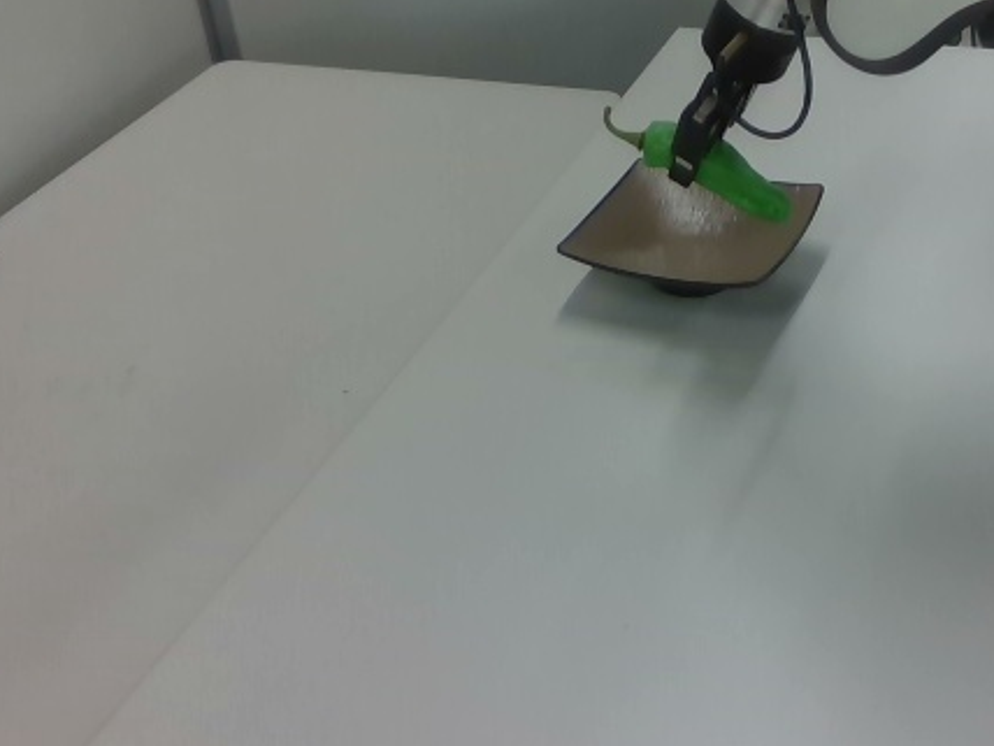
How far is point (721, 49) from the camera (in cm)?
111.8
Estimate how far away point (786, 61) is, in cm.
112.3
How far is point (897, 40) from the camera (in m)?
0.944
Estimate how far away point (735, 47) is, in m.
1.109
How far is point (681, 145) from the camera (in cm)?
117.5
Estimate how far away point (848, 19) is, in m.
0.946
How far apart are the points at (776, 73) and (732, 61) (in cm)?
3.9
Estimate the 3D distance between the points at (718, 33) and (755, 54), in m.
0.034
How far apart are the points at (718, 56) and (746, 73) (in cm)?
2.6
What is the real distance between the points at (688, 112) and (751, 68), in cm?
6.0
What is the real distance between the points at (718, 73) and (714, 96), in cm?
1.9
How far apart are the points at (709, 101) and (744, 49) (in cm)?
5.1
